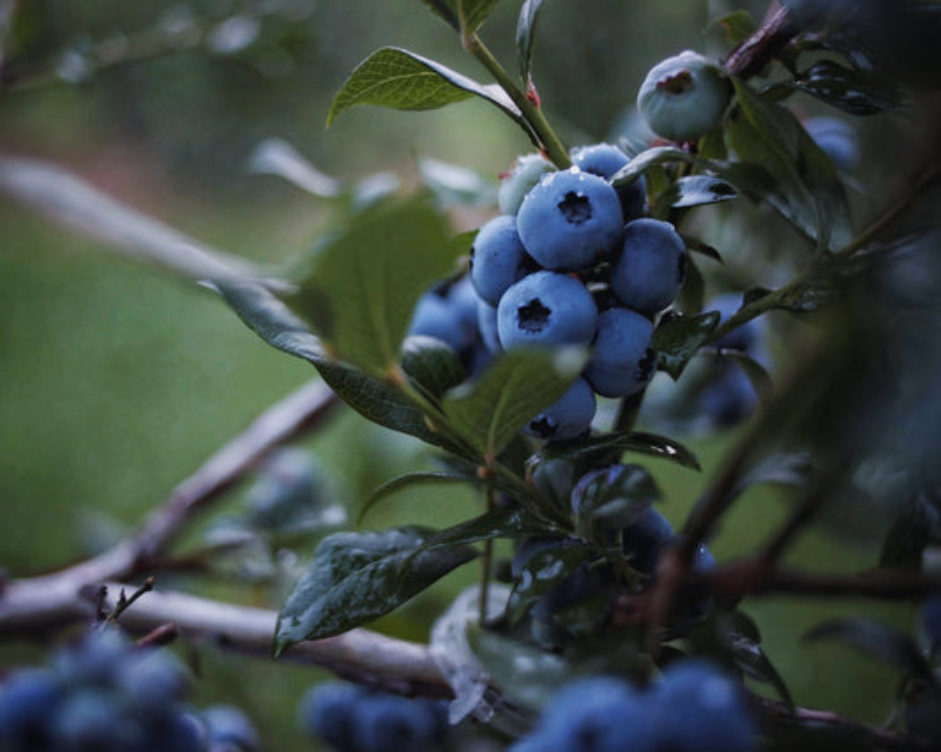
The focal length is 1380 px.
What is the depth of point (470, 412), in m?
0.198
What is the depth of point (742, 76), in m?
0.222
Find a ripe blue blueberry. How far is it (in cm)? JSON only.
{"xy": [571, 219], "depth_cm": 20.1}
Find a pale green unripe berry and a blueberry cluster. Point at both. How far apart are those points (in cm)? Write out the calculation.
Pale green unripe berry: pixel (684, 97), depth: about 21.4 cm
Blueberry cluster: pixel (565, 281), depth: about 20.5 cm
Gap across the image: about 3.5 cm
Depth gap = 21.4 - 20.5 = 0.9 cm
Total distance = sqrt(gap across the image^2 + depth gap^2) = sqrt(3.5^2 + 0.9^2) = 3.6 cm
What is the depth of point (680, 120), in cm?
21.5
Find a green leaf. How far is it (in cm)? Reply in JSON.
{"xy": [329, 369], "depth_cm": 21.1}
